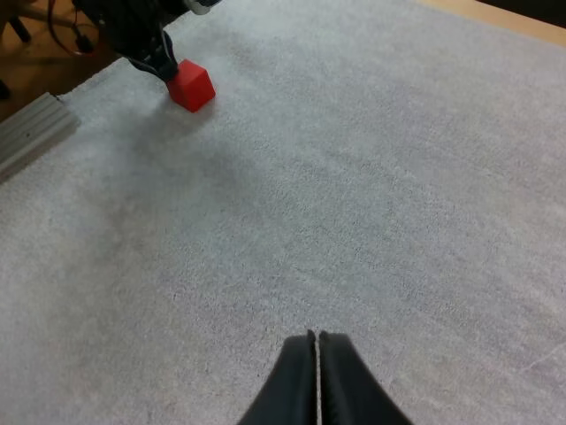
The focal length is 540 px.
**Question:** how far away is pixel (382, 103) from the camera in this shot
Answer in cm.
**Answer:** Roughly 60.9 cm.

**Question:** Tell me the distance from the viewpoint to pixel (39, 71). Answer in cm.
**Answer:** Roughly 221.4 cm.

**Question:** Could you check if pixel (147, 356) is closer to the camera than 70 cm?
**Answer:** Yes.

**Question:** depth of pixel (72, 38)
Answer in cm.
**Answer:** Roughly 230.9 cm.

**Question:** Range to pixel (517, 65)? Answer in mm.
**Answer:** Roughly 603 mm.

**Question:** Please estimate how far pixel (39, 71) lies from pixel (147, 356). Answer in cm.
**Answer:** Roughly 209.0 cm.

